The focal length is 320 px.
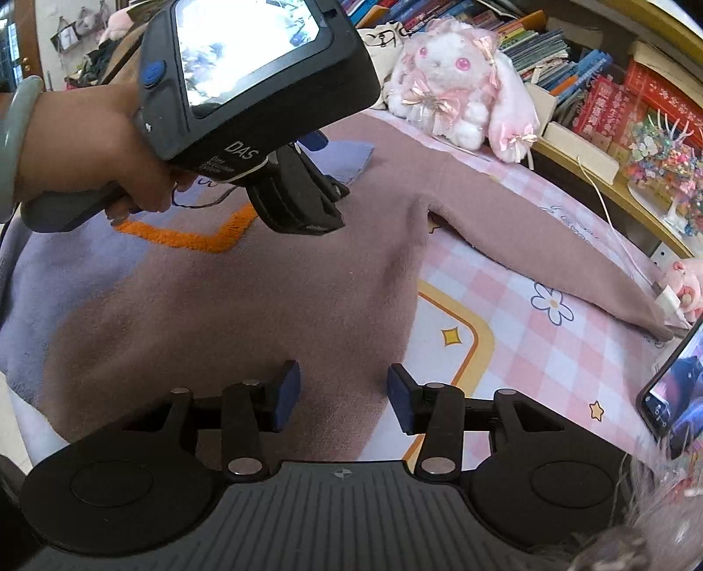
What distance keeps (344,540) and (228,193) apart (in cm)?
27.0

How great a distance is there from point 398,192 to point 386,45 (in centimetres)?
37.9

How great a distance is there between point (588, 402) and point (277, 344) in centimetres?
21.4

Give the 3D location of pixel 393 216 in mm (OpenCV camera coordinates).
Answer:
(42, -61, 253)

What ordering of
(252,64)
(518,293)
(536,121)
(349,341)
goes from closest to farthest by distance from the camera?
1. (252,64)
2. (349,341)
3. (518,293)
4. (536,121)

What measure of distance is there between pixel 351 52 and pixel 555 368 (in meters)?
0.221

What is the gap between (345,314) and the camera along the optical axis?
0.628ft

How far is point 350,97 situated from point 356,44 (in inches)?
0.85

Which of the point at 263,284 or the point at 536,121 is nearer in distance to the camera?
the point at 263,284

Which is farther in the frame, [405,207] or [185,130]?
[405,207]

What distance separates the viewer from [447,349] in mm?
192

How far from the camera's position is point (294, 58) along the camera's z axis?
73 mm

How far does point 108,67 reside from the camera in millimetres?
390

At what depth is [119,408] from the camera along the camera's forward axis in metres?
0.136

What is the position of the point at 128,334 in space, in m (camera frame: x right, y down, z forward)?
(-0.127, 0.024, 0.166)

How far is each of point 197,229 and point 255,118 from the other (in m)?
0.165

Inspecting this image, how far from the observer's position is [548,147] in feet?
1.187

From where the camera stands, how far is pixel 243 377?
0.526ft

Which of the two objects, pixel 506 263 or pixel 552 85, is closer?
pixel 506 263

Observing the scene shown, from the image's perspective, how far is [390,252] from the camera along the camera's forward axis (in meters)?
0.227

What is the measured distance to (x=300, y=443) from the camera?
0.470 ft

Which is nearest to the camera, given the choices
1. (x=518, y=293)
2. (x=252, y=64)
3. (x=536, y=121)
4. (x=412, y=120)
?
(x=252, y=64)

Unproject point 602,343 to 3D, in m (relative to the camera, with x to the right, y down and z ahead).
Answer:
(0.217, 0.042, 0.206)
